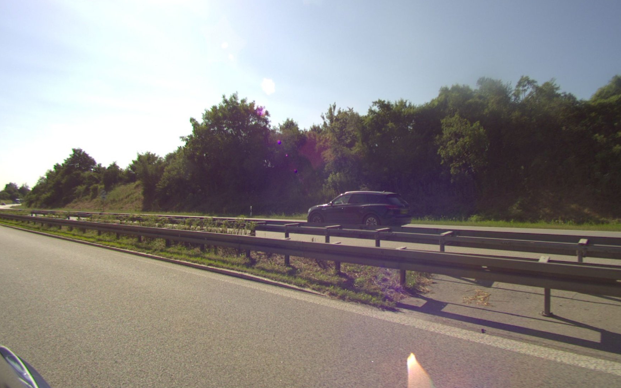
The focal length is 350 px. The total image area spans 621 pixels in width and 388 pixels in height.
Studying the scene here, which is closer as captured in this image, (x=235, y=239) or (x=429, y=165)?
(x=235, y=239)

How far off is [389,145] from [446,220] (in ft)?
57.9

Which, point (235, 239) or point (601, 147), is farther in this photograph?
point (601, 147)

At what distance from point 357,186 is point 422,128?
714cm

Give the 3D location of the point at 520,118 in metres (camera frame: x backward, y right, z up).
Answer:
(-23.69, 13.98, 4.89)

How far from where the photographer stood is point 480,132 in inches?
926

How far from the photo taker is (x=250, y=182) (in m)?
40.6

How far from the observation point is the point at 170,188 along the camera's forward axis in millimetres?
50967

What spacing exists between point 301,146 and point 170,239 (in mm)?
30024

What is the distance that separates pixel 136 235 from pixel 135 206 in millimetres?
49989

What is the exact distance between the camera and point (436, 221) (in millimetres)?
12289

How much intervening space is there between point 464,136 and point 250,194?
80.4 ft

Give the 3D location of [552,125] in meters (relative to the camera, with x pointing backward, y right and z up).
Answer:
(-22.96, 15.63, 4.32)

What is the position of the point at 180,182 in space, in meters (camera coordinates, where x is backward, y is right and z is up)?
(-53.39, -19.65, 1.75)

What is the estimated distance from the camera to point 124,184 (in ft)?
256

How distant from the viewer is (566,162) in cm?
2157

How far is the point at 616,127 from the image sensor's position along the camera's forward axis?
2085 centimetres

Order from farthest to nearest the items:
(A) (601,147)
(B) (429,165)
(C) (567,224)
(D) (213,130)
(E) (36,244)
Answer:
1. (D) (213,130)
2. (B) (429,165)
3. (A) (601,147)
4. (C) (567,224)
5. (E) (36,244)

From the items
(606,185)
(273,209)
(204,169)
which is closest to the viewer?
(606,185)

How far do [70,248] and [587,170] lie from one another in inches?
1030

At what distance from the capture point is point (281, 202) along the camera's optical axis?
115 ft

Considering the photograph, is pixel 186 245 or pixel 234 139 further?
pixel 234 139

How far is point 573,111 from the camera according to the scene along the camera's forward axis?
22.6 m
